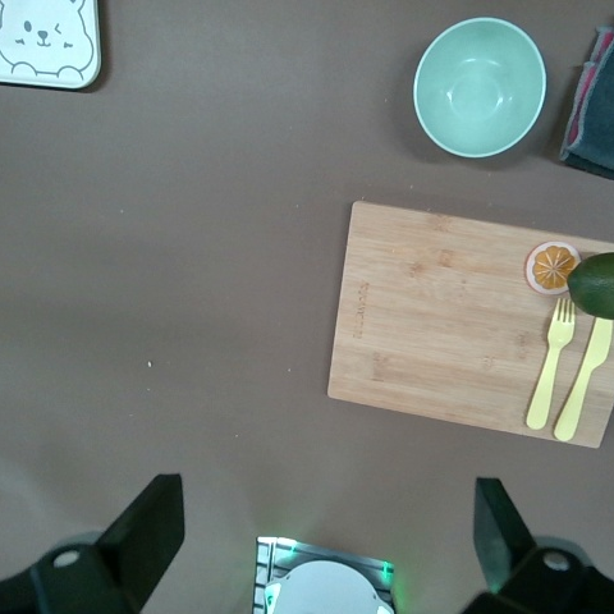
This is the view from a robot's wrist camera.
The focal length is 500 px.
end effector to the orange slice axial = 0.37 meters
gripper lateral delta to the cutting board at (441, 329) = right 0.10 meters
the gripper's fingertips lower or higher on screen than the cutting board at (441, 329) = lower
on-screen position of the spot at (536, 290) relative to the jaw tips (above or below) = above
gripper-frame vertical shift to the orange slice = up 0.06 meters
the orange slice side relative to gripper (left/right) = right
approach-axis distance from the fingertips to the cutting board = 0.40 meters
